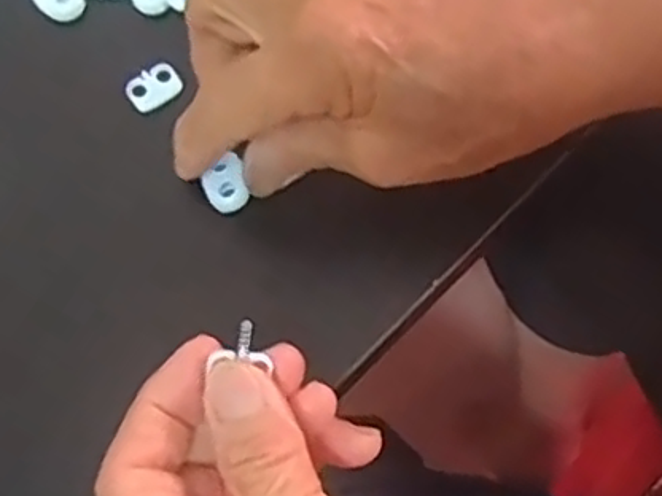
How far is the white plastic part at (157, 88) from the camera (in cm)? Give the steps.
Endpoints: (131, 103), (177, 72)
Physical size ~ 2.0 cm
Size in the image = sqrt((177 - 131)**2 + (103 - 72)**2) = 55 px
Focal length ~ 890 px
Depth = focal length * physical size / size in the image = 890 * 2.0 / 55 = 32.4 cm
